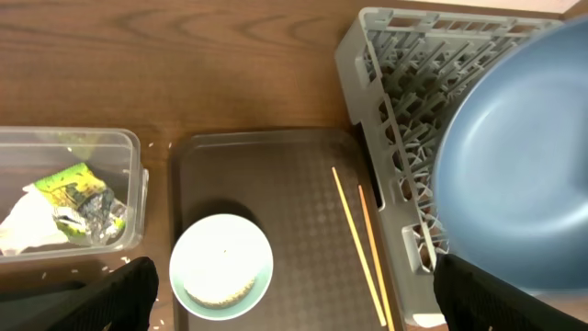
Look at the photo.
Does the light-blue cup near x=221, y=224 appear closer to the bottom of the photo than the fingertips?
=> No.
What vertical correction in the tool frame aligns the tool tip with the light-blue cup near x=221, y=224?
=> Move the gripper 161 mm down.
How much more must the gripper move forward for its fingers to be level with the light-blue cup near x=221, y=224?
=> Approx. 235 mm.
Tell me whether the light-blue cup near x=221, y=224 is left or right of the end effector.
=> Should be left.
